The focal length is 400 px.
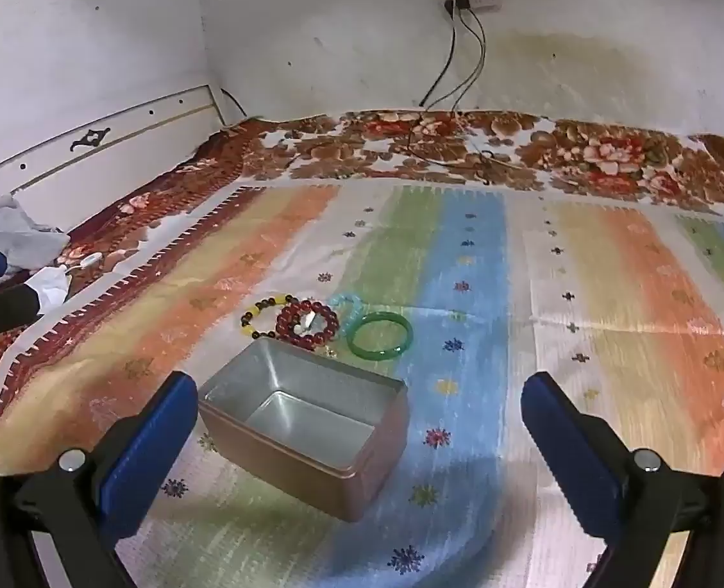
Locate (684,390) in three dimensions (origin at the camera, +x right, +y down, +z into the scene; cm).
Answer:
(33.2, 10.7, 29.7)

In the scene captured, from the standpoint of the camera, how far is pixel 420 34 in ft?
3.283

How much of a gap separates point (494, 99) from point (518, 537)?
1153mm

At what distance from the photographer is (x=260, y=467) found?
0.909 ft

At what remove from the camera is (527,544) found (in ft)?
0.698

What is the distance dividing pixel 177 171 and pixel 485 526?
3.782 ft

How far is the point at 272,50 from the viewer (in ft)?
3.851

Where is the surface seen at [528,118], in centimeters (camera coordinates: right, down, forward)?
(47.5, -48.9, 96.7)

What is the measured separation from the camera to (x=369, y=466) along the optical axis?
240 millimetres

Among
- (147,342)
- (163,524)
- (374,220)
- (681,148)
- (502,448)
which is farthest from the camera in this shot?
(681,148)

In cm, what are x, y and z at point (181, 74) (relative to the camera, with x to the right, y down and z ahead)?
(-64.5, -76.8, 113.7)

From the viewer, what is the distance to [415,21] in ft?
3.219

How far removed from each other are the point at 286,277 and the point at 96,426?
32.6 centimetres

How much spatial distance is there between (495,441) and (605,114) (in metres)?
1.098

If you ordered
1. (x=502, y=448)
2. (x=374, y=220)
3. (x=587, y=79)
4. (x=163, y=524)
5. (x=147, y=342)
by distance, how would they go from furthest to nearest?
1. (x=587, y=79)
2. (x=374, y=220)
3. (x=147, y=342)
4. (x=502, y=448)
5. (x=163, y=524)

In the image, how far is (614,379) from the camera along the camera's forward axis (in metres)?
0.332

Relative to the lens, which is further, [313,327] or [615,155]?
[615,155]

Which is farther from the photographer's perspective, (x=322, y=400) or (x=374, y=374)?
(x=322, y=400)

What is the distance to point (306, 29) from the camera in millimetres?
1096

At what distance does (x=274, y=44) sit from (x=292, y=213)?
84.3cm

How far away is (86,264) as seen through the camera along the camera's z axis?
60.3 centimetres

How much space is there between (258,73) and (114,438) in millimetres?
1468

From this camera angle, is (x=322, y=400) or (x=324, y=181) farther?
(x=324, y=181)
